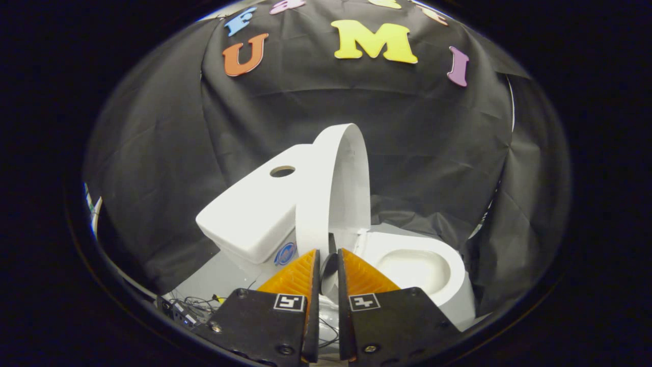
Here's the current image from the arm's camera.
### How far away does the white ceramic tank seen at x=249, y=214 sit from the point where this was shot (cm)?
Somewhere near 18.5 centimeters.

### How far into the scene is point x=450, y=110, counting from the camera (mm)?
About 583 millimeters from the camera.

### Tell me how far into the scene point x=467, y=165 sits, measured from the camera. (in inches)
The depth is 27.9 inches.

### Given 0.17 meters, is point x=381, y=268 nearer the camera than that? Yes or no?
No

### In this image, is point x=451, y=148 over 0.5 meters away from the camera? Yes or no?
Yes

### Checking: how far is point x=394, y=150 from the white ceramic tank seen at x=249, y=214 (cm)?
My estimate is 83.4 centimeters.

